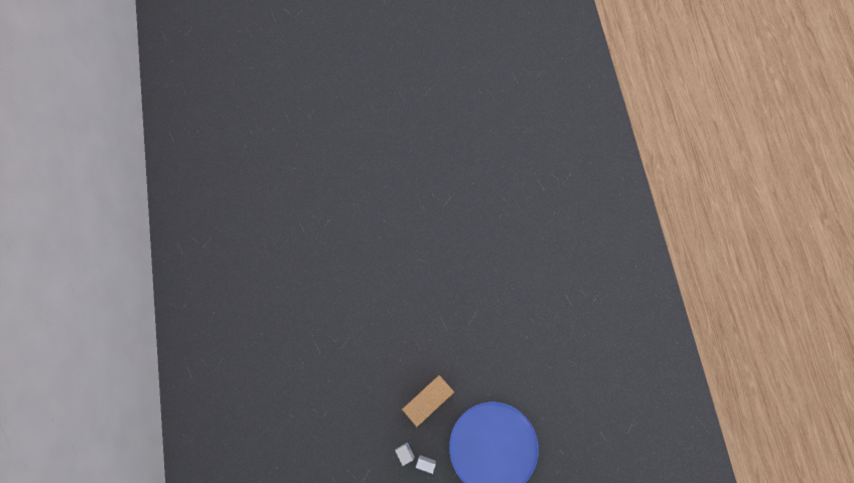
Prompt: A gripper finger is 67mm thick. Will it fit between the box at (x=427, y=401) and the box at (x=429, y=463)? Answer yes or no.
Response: No.

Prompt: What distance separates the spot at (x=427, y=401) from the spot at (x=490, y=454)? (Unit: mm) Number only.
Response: 134

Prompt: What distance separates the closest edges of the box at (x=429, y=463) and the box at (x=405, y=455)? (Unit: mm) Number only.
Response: 7

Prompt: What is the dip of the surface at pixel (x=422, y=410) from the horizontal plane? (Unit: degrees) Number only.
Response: 0

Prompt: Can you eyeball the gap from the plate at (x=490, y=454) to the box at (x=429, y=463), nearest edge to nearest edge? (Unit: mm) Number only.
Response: 23

